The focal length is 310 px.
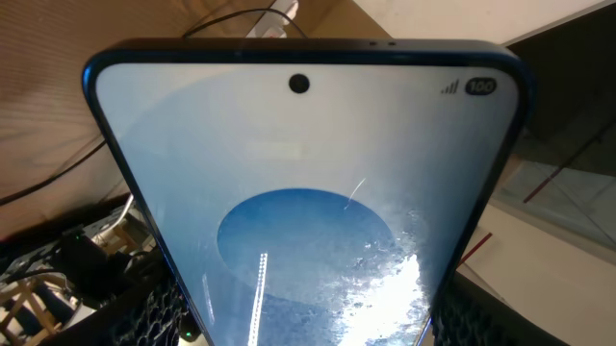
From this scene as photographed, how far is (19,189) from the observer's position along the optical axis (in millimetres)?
345

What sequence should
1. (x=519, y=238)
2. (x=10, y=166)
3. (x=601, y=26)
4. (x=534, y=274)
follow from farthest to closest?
1. (x=519, y=238)
2. (x=534, y=274)
3. (x=601, y=26)
4. (x=10, y=166)

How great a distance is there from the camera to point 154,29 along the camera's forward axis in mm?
333

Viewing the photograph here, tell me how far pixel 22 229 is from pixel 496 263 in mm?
3231

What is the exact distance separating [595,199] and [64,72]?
3075mm

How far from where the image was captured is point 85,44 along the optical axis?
0.890 ft

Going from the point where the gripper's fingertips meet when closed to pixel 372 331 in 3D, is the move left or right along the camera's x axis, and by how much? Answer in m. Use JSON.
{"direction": "right", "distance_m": 0.019}

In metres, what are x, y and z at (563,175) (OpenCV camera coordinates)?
(2.089, 0.017, 2.553)

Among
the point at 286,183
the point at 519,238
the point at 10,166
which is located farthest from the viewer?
the point at 519,238

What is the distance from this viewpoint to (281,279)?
78mm

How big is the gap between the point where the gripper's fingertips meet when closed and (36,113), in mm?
326

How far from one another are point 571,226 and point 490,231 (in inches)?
27.18

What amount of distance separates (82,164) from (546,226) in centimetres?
313.4

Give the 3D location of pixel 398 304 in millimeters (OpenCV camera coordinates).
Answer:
(23, 35, 82)

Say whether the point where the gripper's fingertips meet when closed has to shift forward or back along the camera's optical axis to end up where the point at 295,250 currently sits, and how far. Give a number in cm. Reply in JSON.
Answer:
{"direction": "back", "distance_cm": 2.3}

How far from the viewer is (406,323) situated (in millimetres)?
88

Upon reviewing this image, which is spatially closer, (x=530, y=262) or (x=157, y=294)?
(x=157, y=294)

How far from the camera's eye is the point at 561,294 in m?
2.20

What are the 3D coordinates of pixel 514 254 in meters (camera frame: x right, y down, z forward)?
(1.757, 0.697, 2.668)

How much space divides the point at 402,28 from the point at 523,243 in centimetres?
256.3

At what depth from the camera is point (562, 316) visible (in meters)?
2.14

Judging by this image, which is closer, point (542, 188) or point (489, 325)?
point (489, 325)

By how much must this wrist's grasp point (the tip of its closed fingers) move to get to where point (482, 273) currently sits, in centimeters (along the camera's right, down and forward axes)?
(159.3, 89.3, 277.3)

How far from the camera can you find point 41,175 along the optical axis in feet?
1.18

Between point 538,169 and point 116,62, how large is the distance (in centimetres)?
345.7

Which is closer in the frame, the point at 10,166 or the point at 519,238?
the point at 10,166

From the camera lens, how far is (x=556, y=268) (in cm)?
230.8
